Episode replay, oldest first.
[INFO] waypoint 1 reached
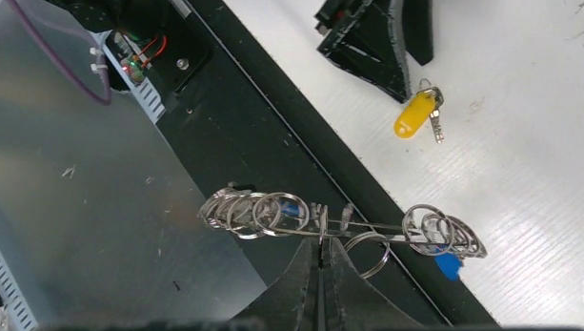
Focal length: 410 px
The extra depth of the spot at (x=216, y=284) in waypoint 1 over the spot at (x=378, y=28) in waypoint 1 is 6 inches.
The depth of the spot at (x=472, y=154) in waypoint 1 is 14 inches.
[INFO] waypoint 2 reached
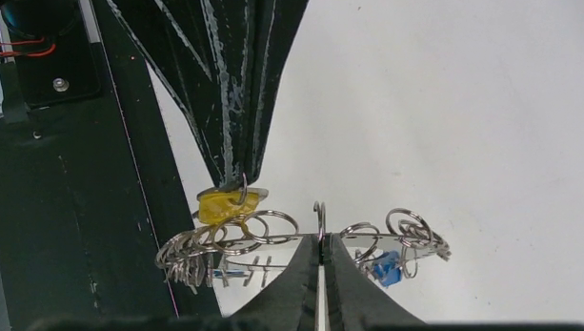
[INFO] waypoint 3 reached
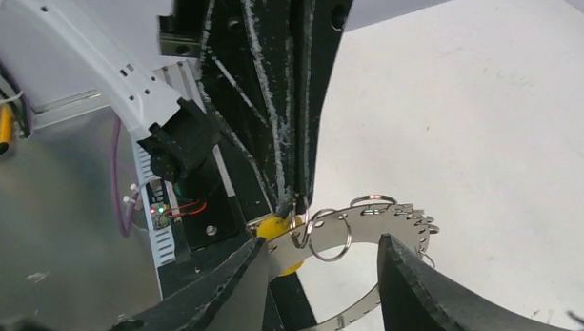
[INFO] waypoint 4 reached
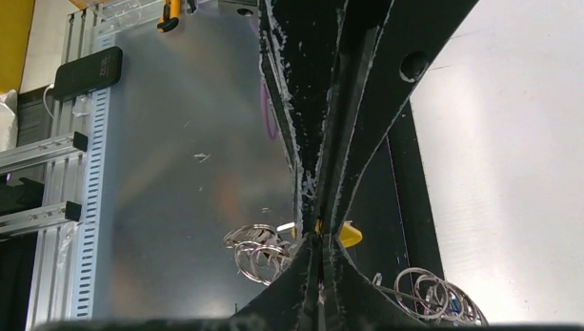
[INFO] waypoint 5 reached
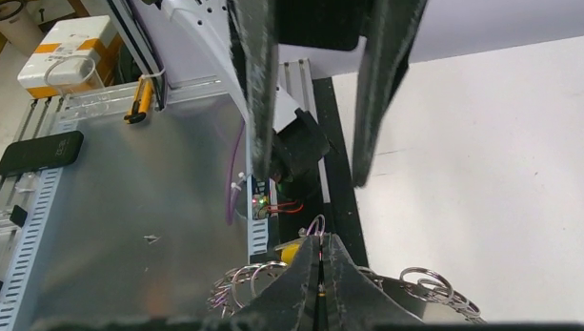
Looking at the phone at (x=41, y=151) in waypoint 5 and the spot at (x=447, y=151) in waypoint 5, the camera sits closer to the spot at (x=447, y=151) in waypoint 5.
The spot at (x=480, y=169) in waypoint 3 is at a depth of 22 inches.
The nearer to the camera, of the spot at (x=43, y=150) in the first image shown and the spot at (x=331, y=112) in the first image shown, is the spot at (x=331, y=112) in the first image shown.
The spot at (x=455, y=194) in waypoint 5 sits 23 inches from the camera.
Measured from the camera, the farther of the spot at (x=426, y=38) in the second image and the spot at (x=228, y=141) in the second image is the spot at (x=426, y=38) in the second image.
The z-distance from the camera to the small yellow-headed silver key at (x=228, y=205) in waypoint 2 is 6 inches.
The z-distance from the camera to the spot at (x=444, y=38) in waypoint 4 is 4 inches.
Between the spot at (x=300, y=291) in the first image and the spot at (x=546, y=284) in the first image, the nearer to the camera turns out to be the spot at (x=300, y=291) in the first image.
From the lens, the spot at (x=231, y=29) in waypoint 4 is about 28 inches away.
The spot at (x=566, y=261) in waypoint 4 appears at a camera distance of 16 inches.
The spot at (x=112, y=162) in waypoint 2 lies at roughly 17 inches from the camera.
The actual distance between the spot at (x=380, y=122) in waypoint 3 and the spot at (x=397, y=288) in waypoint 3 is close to 22 inches.
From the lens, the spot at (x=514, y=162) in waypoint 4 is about 18 inches away.
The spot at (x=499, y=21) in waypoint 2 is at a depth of 23 inches.
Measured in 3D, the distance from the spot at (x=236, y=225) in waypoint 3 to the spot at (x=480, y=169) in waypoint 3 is 14 inches.
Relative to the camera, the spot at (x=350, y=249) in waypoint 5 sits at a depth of 22 inches.
